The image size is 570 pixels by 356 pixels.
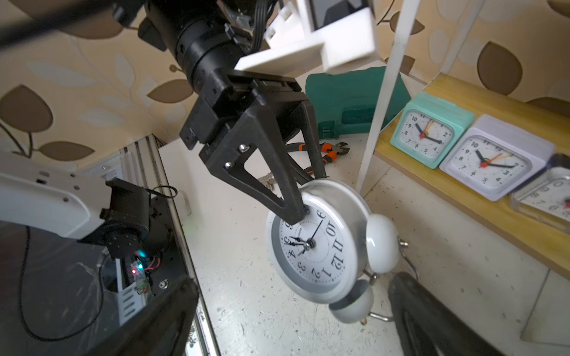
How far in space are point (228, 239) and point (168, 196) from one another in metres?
0.17

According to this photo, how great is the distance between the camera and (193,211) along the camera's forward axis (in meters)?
0.42

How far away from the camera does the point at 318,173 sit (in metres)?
0.18

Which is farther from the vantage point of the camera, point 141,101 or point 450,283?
point 141,101

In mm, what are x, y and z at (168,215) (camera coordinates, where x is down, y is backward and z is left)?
(81, -415, 253)

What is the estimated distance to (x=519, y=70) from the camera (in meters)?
0.41

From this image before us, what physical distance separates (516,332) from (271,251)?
37.2 centimetres

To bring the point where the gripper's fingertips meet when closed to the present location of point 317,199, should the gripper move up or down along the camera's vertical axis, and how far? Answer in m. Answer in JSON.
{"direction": "up", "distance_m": 0.033}

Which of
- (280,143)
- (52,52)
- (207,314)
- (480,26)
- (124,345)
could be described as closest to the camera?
(124,345)

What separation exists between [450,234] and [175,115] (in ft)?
2.29

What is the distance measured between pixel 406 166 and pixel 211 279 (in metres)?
0.35

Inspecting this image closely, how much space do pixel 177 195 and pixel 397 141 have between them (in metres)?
0.45

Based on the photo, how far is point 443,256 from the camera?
33.3 cm

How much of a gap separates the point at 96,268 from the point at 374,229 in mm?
498

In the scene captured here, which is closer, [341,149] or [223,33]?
[223,33]

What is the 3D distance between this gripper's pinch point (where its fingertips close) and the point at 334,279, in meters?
0.07

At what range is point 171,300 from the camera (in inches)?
3.34

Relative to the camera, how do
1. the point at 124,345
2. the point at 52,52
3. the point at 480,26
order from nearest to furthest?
the point at 124,345 → the point at 52,52 → the point at 480,26

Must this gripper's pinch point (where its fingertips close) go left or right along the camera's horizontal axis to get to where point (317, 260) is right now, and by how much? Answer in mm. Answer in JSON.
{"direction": "right", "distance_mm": 21}

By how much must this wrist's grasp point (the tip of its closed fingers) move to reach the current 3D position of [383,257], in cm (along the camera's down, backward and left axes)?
(0.0, -3.5, -6.1)

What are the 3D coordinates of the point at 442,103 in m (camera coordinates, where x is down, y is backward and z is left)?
(-0.070, -0.212, -0.162)

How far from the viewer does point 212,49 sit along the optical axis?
0.472 ft

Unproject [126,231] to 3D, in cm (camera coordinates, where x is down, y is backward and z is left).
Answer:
(7.8, -28.8, 23.6)

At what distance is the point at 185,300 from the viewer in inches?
3.65

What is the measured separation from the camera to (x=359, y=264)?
0.444 ft

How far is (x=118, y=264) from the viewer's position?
35.8 centimetres

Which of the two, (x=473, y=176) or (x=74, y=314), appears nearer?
(x=473, y=176)
